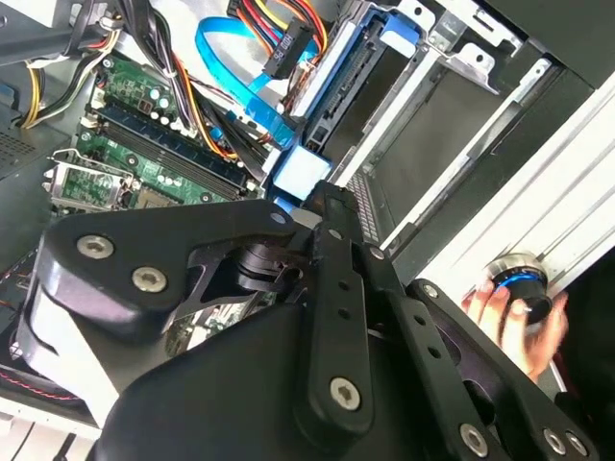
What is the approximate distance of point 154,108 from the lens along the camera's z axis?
0.325 m

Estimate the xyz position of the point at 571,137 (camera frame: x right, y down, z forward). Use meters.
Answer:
(0.250, -0.086, 0.355)

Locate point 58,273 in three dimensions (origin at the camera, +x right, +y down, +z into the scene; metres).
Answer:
(-0.041, 0.007, 0.063)

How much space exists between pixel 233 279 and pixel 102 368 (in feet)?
0.162

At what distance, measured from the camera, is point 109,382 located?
61mm

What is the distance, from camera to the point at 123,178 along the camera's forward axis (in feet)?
1.171

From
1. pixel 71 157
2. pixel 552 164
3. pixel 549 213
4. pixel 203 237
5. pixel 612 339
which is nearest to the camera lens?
pixel 203 237

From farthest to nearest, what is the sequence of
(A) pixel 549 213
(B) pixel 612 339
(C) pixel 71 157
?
(B) pixel 612 339, (A) pixel 549 213, (C) pixel 71 157

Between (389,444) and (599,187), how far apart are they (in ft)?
1.409

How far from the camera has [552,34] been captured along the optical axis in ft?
0.504

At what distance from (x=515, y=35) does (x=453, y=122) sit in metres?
0.097

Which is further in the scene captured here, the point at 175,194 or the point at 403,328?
the point at 175,194

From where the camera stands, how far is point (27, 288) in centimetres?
37.5

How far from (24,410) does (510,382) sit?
1.164 feet

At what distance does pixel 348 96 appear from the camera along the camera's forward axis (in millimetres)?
188

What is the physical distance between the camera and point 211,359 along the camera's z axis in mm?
65

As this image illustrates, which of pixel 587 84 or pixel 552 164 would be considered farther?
pixel 552 164

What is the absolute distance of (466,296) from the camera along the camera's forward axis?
0.449 metres

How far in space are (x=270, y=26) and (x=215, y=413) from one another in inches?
6.16

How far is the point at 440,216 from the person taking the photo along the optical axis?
0.654ft

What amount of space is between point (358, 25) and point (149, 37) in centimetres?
14.5

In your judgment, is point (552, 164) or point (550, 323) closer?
point (552, 164)

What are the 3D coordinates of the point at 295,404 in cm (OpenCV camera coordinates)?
(-0.2, 2.9, 6.3)
